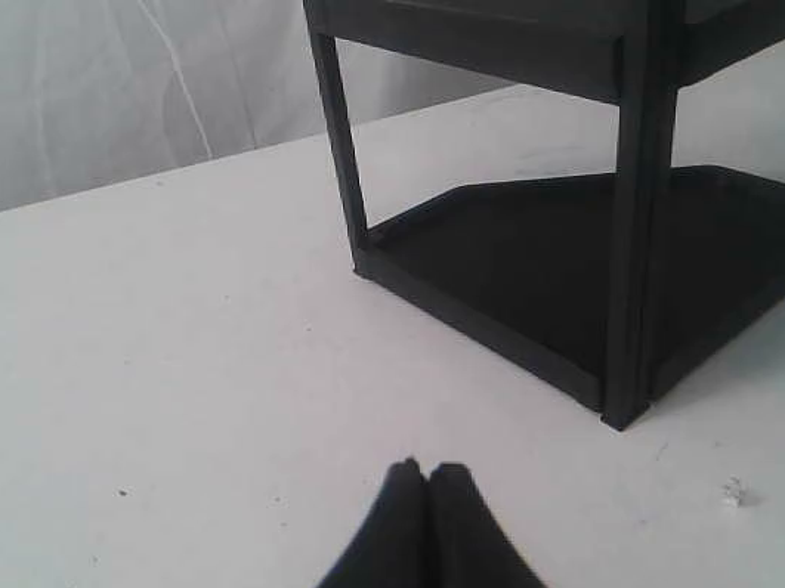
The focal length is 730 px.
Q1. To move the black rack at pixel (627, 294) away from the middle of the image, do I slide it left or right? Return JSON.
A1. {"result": "right"}

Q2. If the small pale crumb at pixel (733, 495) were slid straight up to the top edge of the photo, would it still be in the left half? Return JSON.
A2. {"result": "no"}

